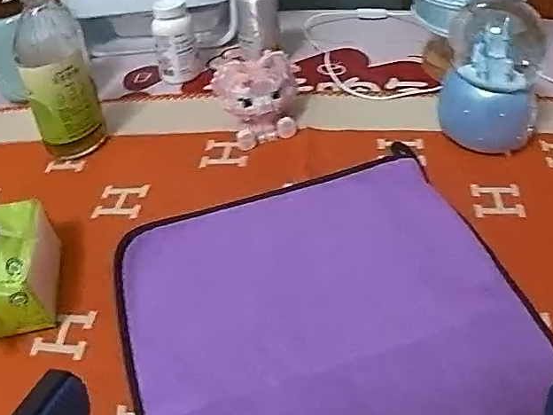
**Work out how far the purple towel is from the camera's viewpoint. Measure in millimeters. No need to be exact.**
354 millimeters.

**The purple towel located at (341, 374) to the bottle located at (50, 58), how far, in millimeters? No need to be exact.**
388 millimeters.

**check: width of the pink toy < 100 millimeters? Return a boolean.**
True

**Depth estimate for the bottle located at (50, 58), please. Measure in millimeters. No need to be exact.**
463 millimeters.

